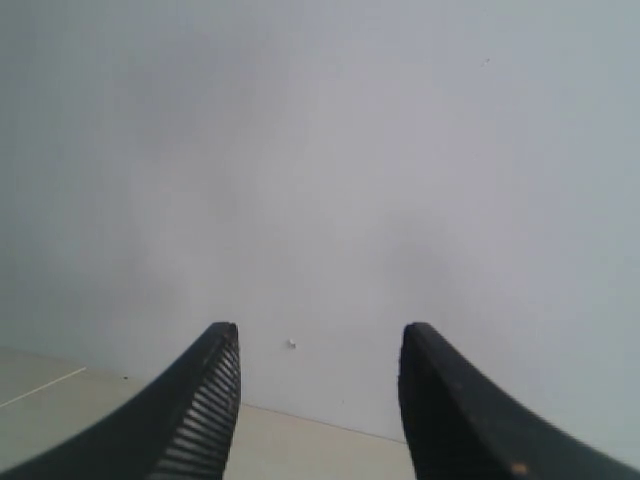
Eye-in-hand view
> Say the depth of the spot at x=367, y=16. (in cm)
From the viewpoint of this photo, the spot at x=367, y=16 is 63.9 cm away.
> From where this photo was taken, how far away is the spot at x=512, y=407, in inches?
In this image, the depth of the spot at x=512, y=407 is roughly 3.2 in.
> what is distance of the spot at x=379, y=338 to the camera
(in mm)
From the viewpoint of this photo, the spot at x=379, y=338 is 722 mm away.
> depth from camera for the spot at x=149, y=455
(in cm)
The depth of the spot at x=149, y=455 is 6.6 cm.
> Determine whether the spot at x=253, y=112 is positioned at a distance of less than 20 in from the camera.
no
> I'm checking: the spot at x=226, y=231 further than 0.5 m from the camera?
yes
